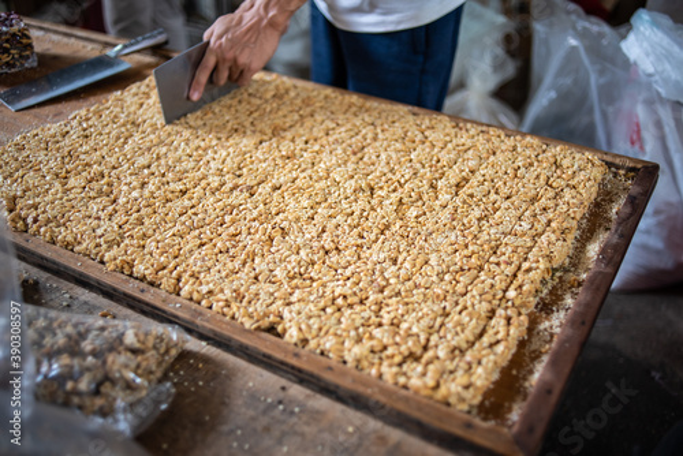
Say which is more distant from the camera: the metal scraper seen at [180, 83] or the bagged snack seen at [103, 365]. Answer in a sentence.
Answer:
The farther one is the metal scraper.
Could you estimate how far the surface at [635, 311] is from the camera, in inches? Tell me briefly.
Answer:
50.8 in.
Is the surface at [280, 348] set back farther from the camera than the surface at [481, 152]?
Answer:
Nope
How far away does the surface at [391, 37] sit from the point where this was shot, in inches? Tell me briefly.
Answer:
About 46.8 in.
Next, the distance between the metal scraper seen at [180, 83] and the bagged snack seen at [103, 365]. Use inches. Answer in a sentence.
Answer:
They're about 18.9 in apart.
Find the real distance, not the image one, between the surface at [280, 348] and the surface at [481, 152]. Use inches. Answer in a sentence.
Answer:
I get 16.4 in.
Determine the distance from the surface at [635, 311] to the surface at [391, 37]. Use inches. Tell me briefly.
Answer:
Roughly 25.7 in in a straight line.
